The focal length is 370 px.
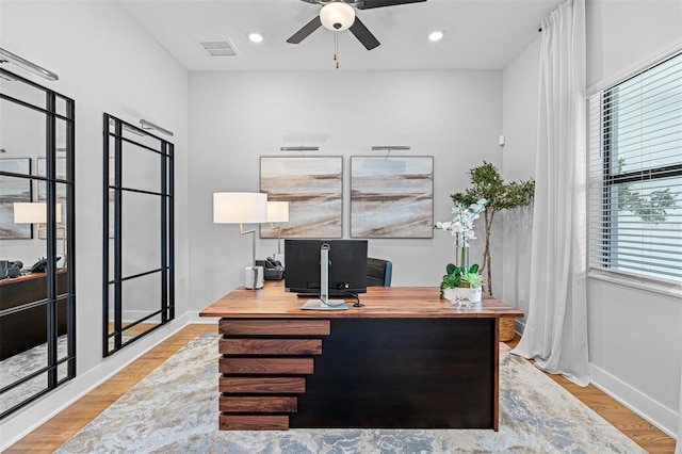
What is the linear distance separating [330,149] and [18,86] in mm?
2904

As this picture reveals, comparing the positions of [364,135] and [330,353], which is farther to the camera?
[364,135]

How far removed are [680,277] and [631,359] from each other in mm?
671

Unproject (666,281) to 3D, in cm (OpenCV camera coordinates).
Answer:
(196, 33, 222)

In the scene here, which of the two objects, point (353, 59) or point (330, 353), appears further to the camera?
point (353, 59)

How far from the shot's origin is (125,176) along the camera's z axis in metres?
3.27

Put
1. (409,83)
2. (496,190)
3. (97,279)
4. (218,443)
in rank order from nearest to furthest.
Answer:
(218,443) → (97,279) → (496,190) → (409,83)

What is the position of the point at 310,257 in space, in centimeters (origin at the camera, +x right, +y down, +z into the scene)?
(-19, 19, 229)

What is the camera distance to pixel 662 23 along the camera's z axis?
2227 mm

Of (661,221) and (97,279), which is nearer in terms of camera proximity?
(661,221)

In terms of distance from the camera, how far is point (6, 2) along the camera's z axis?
212 centimetres

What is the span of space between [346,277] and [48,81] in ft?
7.56

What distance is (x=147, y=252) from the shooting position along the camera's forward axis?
12.0 feet

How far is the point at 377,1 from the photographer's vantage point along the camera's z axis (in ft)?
8.25

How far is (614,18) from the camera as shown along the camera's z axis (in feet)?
8.53

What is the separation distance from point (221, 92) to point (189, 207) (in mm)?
1459

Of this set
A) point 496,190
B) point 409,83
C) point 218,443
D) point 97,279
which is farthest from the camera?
point 409,83

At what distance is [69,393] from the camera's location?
2.55 metres

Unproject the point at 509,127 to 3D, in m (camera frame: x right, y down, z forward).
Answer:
(1.94, -1.14, 4.23)

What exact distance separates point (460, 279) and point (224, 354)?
1.50 meters

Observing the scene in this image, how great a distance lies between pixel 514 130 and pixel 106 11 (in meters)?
4.05

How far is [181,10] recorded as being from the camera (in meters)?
3.18

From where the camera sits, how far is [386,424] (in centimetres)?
222
